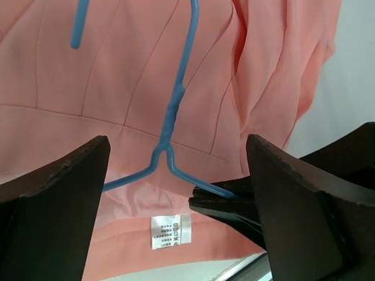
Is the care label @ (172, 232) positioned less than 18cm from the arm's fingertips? Yes.
